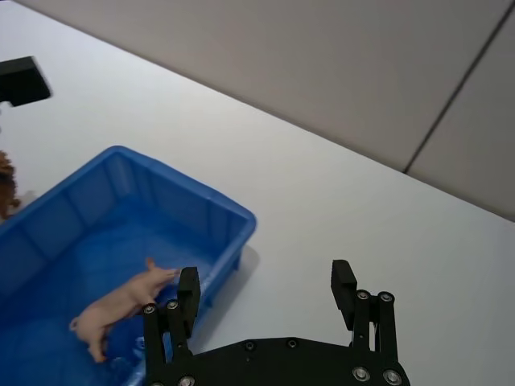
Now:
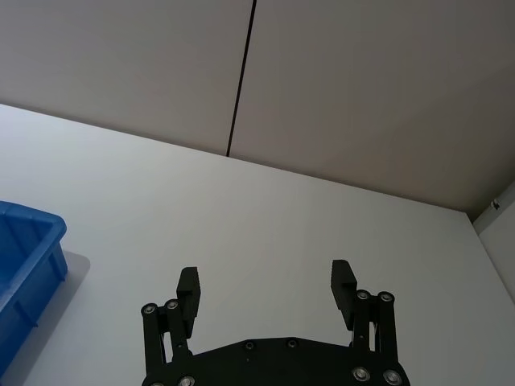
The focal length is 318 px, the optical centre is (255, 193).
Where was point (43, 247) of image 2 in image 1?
[237, 240]
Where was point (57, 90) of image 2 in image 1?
[251, 79]
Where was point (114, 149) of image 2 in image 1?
[291, 146]
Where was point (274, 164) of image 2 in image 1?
[460, 195]
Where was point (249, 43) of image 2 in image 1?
[482, 53]
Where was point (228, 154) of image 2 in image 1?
[405, 171]
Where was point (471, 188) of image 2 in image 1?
out of view
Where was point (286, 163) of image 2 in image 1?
[477, 198]
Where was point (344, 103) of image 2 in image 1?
out of view
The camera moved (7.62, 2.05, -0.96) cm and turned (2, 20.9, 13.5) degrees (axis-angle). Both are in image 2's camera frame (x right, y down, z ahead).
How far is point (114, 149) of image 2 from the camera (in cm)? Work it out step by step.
In image 1: (291, 146)
Lens distortion: small
Corrected for the turn = (291, 146) rotated by (-2, -20.9, -13.5) degrees = (163, 163)
Disparity in x = 163 - 114 = 49 px
Pixels from centre = 163 - 255 = -92 px
Depth = (focal length × move right - pixels from centre × move ahead) / disparity = (318 × 7.62 - (-92) × (-0.96)) / 49 = (2423.16 - 88.32) / 49 = 2334.84 / 49 = 47.6 cm
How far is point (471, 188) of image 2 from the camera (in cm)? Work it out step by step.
In image 1: out of view, so can't triangulate
Depth ≈ 50.6 cm
